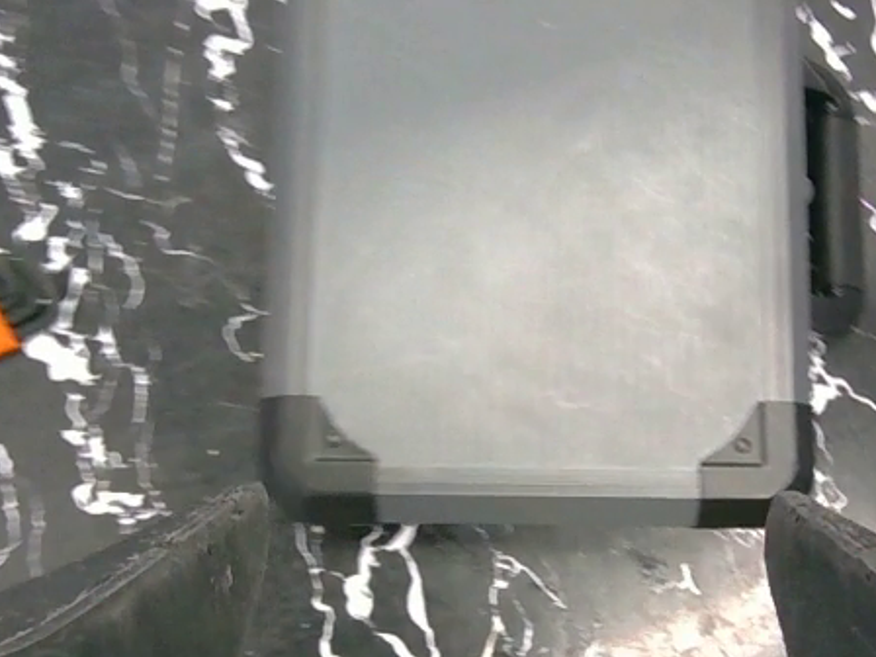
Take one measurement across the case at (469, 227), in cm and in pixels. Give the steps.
Physical size ≈ 20.8 cm
Endpoints: (270, 227), (804, 227)
Size in pixels = 804 − 270 = 534 px
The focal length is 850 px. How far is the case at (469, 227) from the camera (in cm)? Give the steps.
Depth = focal length × physical size ÷ size in pixels = 850 × 20.8 ÷ 534 = 33.1 cm
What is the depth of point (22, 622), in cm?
8.5
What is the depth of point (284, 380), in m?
0.317
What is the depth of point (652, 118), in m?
0.332
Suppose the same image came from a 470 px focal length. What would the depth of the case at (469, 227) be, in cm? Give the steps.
Depth = focal length × physical size ÷ size in pixels = 470 × 20.8 ÷ 534 = 18.3 cm
